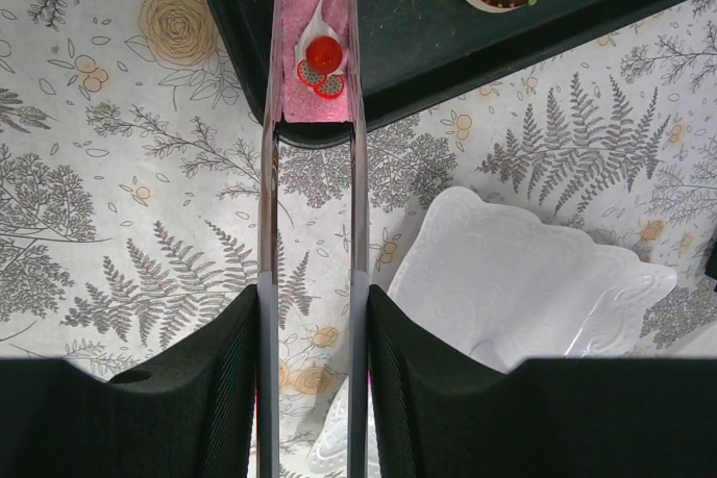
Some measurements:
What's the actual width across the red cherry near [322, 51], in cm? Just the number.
1.3
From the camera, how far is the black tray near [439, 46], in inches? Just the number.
10.4
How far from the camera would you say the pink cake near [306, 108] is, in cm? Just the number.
16.6
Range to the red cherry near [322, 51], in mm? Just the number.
162
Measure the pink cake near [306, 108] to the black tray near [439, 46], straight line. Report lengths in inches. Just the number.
5.5
